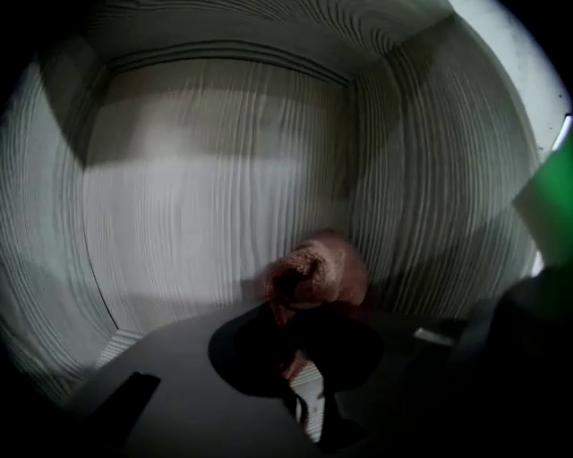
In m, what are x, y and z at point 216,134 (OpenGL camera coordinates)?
(-0.050, 0.065, -0.076)

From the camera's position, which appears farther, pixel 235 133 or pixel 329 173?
pixel 329 173

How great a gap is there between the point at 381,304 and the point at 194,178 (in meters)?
0.177

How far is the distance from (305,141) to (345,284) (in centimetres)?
11.9

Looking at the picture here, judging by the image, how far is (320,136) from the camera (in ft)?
0.332

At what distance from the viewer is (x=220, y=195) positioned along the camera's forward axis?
0.274 feet

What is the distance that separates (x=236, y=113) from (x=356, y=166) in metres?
0.104

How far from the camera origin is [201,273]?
85 mm

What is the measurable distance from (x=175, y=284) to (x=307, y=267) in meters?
0.100

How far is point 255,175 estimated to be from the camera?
8.9cm

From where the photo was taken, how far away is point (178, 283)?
0.079 metres

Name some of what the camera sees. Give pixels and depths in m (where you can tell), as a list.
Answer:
- cloth (316, 268)
- back wall (214, 196): 0.082 m

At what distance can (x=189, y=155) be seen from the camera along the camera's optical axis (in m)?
0.072

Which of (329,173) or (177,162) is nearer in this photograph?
(177,162)

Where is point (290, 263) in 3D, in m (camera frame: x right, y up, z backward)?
(0.001, -0.025, -0.096)

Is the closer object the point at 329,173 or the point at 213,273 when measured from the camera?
the point at 213,273

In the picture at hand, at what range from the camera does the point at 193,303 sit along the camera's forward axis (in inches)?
3.30

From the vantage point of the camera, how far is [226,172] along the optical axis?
8.3 cm
